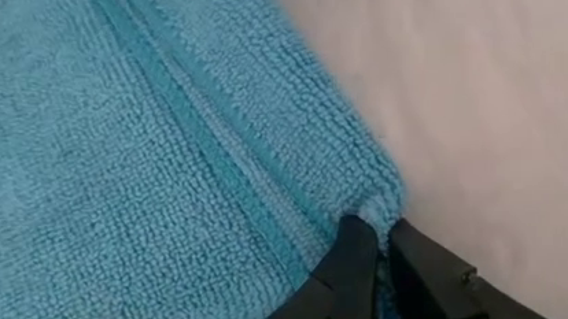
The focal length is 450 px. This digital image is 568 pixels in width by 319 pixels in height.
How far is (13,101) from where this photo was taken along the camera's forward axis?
0.474 ft

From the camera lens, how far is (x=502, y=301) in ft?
0.20

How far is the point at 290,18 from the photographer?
0.415ft

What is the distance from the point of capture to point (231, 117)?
12.5cm

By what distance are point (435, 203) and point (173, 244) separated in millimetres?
71

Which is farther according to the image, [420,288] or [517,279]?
[517,279]

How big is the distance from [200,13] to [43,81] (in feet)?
0.17

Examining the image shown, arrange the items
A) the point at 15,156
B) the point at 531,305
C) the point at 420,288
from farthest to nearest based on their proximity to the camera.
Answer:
the point at 15,156
the point at 531,305
the point at 420,288

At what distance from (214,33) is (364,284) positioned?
0.09 meters

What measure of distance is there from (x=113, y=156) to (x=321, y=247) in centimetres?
6.5

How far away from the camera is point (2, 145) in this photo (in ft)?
0.47

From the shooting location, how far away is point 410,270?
7.7cm

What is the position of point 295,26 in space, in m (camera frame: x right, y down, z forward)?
(0.004, -0.037, 0.127)

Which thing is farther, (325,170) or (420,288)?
(325,170)

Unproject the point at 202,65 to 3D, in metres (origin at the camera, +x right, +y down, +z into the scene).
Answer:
(-0.023, -0.027, 0.130)

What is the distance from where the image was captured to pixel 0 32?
5.93 inches

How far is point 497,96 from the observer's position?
11.6cm
